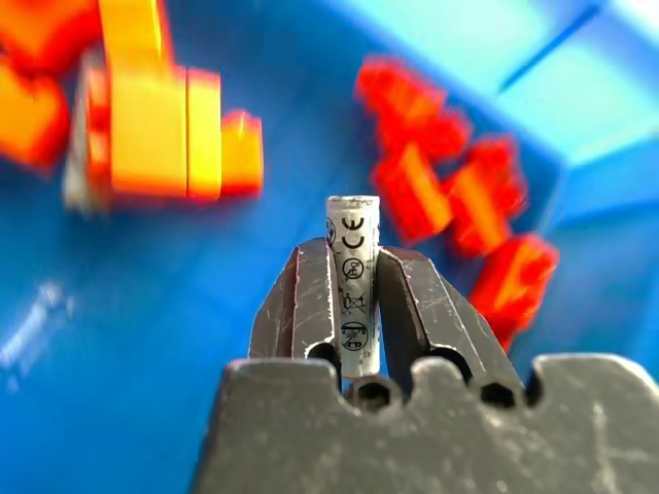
1. What is the depth value of the surface at (357, 159)?
16.3 centimetres
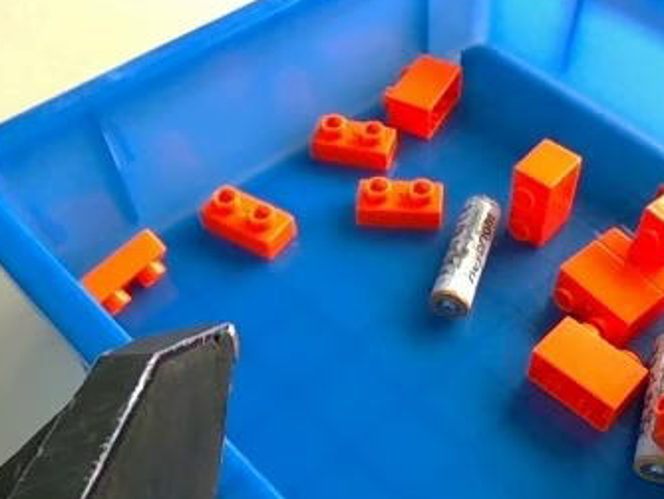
2. What is the depth value of the surface at (627, 406)?
22.5 centimetres
